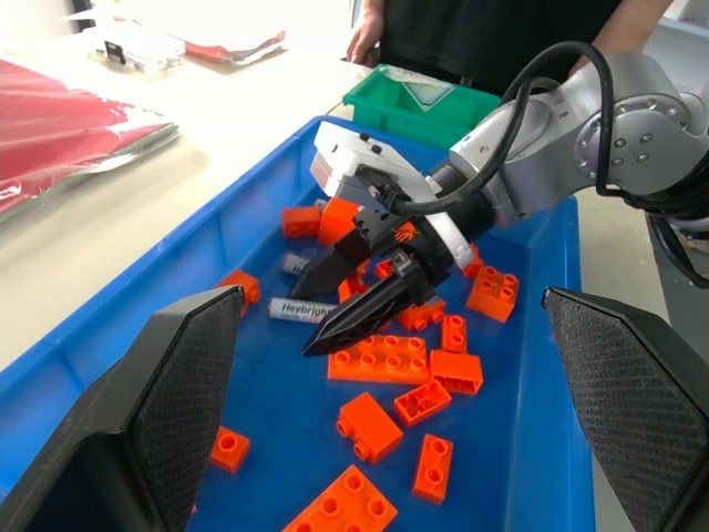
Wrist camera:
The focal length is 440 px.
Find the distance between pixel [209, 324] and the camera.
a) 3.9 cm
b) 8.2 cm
b)

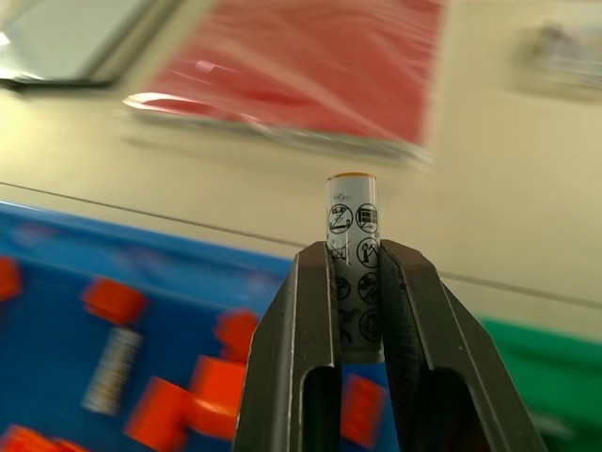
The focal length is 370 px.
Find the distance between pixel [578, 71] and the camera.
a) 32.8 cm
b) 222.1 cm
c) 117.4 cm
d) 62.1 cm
a)

